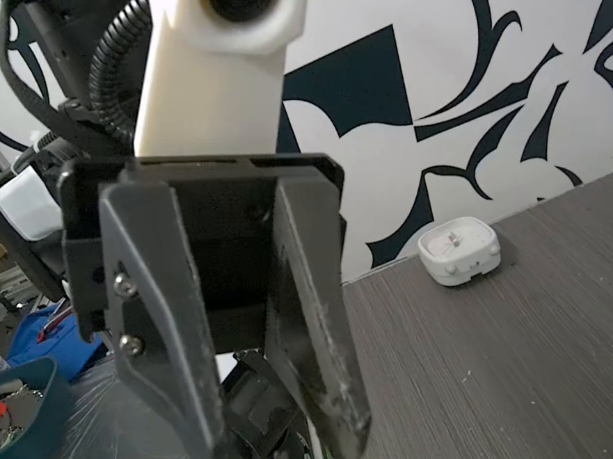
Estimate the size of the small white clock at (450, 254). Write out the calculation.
True size: about 9.5 cm
Edge pixels: (425, 266), (495, 234)
Apparent size = sqrt((495 - 425)^2 + (266 - 234)^2) = 77 px
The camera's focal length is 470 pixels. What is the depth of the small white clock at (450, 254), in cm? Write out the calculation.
Distance = focal length * true size / apparent size = 470 * 9.5 / 77 = 58.0 cm
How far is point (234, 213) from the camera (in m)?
0.157
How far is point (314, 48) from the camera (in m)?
0.605
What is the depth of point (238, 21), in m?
0.128
